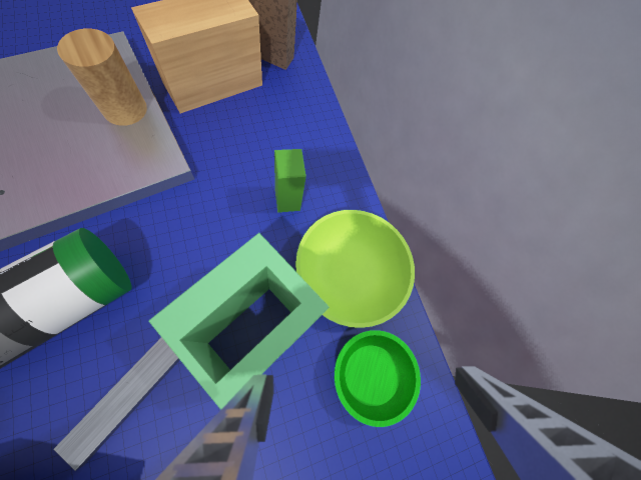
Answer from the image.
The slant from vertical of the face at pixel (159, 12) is 90 degrees.
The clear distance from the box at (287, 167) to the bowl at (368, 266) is 2 centimeters.
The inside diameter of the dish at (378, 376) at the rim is 5 centimeters.
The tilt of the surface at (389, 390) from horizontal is 1 degree.
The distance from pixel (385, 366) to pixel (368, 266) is 7 centimeters.
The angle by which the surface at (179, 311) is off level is 0 degrees.
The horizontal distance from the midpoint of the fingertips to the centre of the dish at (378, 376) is 3 centimeters.
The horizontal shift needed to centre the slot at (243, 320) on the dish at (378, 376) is 9 centimeters.
